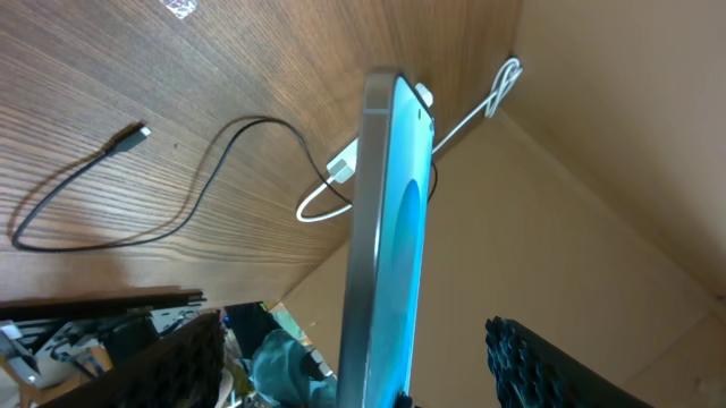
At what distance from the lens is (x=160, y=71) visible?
0.953 feet

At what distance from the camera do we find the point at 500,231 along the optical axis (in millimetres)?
894

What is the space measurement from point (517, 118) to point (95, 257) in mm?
887

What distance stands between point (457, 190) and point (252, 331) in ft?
3.33

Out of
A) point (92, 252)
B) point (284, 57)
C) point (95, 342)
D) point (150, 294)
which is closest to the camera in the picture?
point (284, 57)

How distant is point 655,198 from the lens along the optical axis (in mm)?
697

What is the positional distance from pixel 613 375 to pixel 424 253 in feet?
1.57

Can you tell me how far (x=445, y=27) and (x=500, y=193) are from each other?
0.51m

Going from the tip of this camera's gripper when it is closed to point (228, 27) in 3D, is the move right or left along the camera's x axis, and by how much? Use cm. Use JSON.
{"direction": "left", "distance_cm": 11.0}

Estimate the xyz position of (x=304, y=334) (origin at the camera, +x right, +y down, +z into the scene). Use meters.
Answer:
(-0.163, 0.357, 1.011)

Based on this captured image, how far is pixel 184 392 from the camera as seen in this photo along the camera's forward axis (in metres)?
0.08

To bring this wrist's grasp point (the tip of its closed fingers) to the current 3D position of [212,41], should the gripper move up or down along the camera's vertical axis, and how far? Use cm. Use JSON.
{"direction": "up", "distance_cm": 16.8}

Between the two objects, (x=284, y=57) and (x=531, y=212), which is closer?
(x=284, y=57)

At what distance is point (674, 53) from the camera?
0.44 metres

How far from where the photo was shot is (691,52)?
1.389 ft

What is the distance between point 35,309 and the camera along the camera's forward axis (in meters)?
0.40

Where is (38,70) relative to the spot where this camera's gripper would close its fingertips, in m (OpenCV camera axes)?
(-0.211, -0.121, 0.141)

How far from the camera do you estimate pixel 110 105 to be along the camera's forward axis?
0.28m

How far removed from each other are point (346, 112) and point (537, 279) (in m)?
0.63

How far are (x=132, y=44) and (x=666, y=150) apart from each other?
0.72 m

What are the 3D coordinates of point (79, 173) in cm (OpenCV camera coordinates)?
(-24.3, -2.7, 31.2)

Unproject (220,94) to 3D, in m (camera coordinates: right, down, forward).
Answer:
(-0.136, -0.105, 0.347)

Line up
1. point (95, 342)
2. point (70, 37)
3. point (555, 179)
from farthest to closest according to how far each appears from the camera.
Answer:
point (555, 179)
point (95, 342)
point (70, 37)

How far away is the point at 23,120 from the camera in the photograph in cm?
25.3

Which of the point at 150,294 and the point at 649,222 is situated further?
the point at 649,222

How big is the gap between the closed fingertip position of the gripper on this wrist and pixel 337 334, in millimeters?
923

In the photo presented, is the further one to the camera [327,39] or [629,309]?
[629,309]
